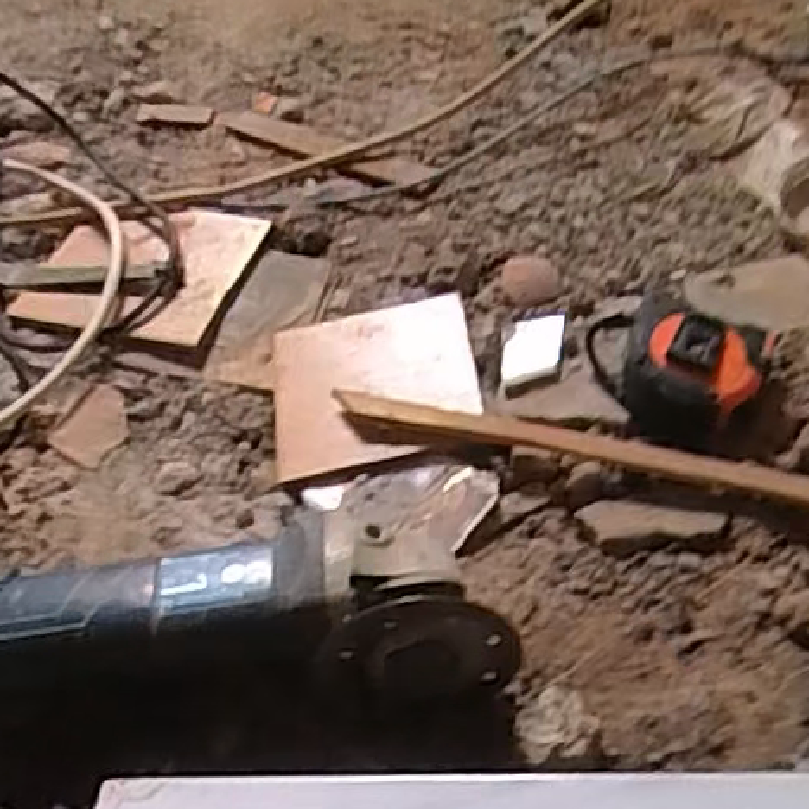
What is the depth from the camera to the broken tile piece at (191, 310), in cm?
73.5
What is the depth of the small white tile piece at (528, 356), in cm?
67.6
